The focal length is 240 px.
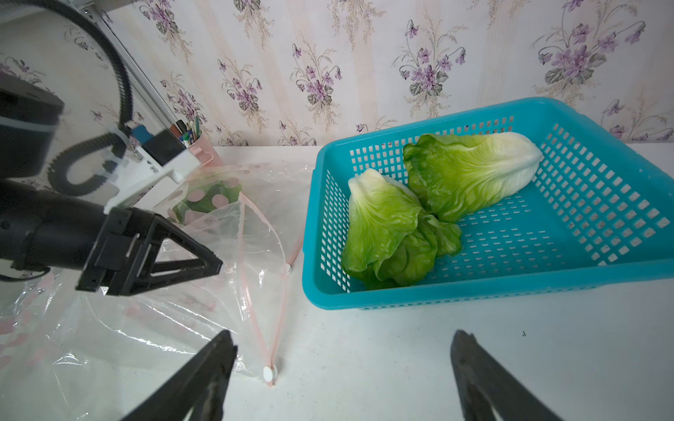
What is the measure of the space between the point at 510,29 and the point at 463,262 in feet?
1.195

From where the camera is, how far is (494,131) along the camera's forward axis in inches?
14.53

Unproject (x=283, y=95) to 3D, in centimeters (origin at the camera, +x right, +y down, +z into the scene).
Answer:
(-13.9, -26.3, 58.5)

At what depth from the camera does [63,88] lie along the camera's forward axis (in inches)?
21.78

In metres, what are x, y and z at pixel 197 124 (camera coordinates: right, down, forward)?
(-0.305, -0.170, 0.506)

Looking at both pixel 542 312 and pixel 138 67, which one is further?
pixel 138 67

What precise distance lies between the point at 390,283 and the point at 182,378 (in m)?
0.267

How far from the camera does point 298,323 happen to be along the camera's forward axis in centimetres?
32.4

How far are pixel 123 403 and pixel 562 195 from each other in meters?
0.636

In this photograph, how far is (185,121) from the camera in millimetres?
745

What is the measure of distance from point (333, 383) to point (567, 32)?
1.896ft

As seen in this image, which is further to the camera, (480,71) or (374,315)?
(480,71)

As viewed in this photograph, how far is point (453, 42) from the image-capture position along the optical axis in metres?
0.419

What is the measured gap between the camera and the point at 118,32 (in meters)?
0.598

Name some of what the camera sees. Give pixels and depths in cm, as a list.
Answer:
- white slider [270,372]: 29.3 cm

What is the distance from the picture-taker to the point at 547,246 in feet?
1.004

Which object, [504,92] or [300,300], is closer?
[300,300]

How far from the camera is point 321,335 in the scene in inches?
12.08
